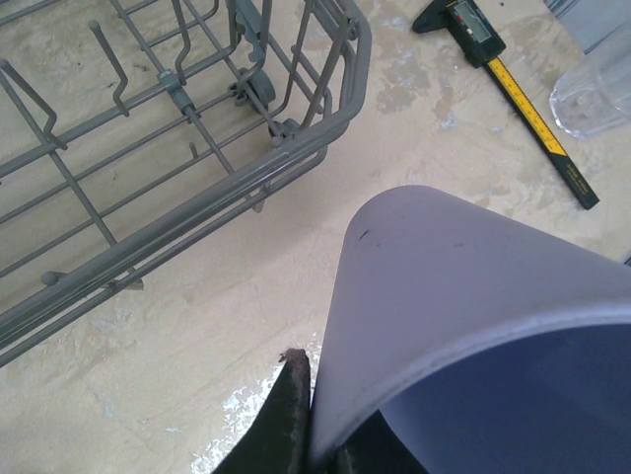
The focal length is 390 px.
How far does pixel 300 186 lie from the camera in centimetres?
30.5

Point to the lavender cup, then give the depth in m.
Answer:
(445, 296), 0.069 m

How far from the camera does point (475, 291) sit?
0.066 meters

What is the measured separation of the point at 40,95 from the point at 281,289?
229mm

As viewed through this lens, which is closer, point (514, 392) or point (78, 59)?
point (514, 392)

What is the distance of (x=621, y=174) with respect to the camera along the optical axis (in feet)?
1.193

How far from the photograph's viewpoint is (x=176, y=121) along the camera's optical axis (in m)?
0.285

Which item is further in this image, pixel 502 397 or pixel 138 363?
pixel 138 363

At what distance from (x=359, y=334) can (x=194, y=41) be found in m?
0.308

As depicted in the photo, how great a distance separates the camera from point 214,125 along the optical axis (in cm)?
29.9

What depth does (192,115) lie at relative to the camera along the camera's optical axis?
0.859 feet

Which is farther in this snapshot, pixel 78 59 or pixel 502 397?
pixel 78 59

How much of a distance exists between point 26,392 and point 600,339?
0.313m

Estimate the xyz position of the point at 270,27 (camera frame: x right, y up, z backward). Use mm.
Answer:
(-35, 175, -323)

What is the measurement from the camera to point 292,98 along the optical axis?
0.316 meters

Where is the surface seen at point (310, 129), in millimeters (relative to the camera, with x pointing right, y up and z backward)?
(-1, 40, -148)

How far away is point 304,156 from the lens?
15.6cm

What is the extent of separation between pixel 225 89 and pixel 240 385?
22.6 centimetres
